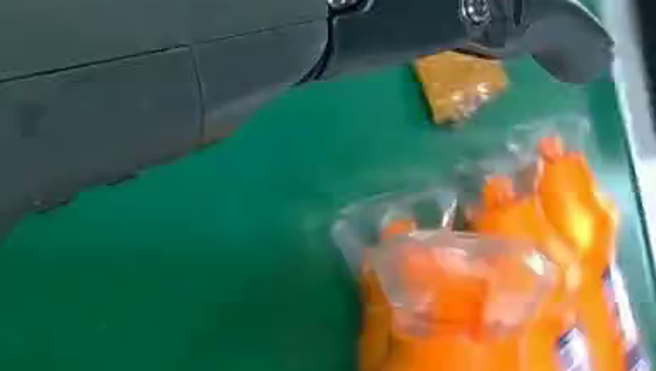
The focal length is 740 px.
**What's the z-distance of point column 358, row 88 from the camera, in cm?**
42.7 centimetres from the camera.

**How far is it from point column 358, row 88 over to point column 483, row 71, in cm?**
Close to 14.8 centimetres.

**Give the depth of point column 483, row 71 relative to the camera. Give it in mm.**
I'd say 536 millimetres.

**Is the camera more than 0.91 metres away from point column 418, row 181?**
no

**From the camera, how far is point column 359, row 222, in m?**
About 0.378 metres.

